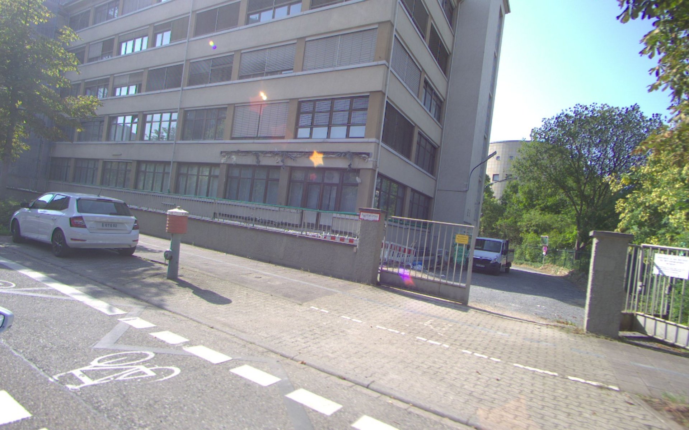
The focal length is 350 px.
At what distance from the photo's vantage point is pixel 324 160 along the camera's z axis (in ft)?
69.3

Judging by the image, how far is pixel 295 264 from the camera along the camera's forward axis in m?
10.4

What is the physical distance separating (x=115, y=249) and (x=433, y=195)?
2456 cm

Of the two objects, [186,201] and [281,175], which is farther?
[186,201]

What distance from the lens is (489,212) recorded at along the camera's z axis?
46.2 meters

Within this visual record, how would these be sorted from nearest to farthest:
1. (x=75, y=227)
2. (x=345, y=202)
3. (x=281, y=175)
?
(x=75, y=227) → (x=345, y=202) → (x=281, y=175)

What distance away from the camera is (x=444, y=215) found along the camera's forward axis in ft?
95.9

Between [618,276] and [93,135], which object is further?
[93,135]

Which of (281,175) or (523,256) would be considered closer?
(281,175)

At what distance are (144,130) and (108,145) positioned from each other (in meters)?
5.05

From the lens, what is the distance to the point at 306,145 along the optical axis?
2188cm

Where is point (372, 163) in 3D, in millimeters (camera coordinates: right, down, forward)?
(1451, -3227, 19519)

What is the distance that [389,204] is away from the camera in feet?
74.7

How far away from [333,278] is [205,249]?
532 centimetres

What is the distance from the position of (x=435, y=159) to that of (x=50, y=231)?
2640cm

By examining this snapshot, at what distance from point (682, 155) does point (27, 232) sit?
45.4 ft

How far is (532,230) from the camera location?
4007cm

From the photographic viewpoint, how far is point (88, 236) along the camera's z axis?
812 centimetres

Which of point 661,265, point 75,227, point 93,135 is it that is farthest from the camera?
point 93,135

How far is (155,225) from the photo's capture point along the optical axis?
14056 millimetres

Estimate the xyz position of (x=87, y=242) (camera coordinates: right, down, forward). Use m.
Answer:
(-5.95, 0.38, 8.14)

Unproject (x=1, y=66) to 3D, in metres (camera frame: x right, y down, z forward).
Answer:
(-11.34, -5.01, 11.67)

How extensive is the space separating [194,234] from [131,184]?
76.6ft
